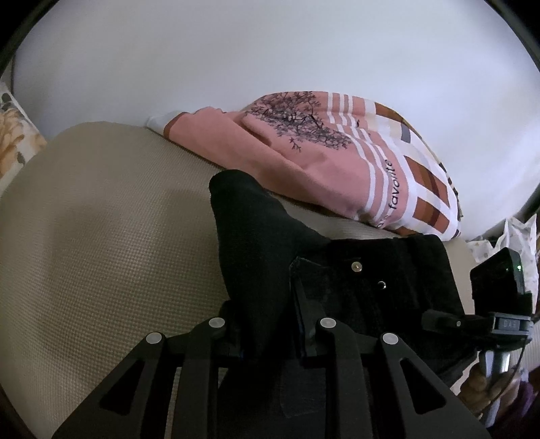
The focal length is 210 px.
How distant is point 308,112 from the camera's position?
321 mm

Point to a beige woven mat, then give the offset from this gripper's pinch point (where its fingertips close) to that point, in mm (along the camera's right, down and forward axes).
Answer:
(101, 236), offset (-165, -26, 23)

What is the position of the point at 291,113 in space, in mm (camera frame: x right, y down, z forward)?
(33, -183, 295)

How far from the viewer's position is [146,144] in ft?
0.836

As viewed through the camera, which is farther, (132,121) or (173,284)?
(132,121)

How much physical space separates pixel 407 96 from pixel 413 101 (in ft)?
0.071

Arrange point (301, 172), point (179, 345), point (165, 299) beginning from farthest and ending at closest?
point (301, 172)
point (165, 299)
point (179, 345)

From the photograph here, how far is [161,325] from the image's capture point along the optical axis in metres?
0.132

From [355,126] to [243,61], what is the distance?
0.727ft

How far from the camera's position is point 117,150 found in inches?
9.02

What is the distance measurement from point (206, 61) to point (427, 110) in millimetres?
487

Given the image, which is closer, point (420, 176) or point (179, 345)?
point (179, 345)

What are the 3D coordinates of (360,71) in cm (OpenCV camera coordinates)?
(16.9, -29.6, 28.0)

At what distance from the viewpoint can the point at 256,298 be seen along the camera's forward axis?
0.094 meters

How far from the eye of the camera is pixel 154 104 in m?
0.274

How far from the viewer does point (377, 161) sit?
243mm

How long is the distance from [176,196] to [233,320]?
175 millimetres

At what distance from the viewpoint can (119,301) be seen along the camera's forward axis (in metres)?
0.130

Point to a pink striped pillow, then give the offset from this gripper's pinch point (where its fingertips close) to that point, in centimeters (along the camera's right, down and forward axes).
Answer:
(338, 162), offset (7.6, -10.8, 8.5)

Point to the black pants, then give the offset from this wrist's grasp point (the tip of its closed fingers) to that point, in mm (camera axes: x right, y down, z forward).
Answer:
[257, 236], offset (-7, -30, -24)
